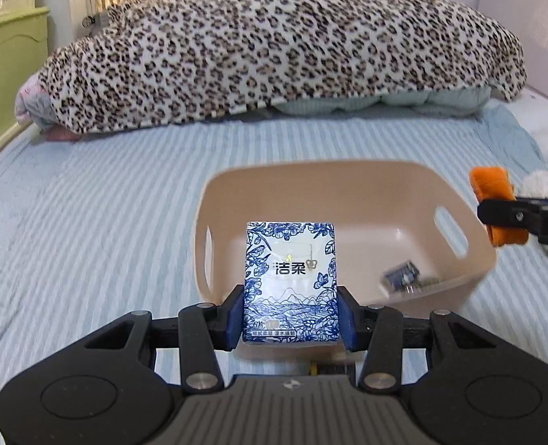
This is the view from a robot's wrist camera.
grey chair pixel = not visible
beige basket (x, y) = x=433, y=195
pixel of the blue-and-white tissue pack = x=291, y=276
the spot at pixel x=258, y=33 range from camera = 58.6 cm
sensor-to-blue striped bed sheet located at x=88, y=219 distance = 45.6 cm
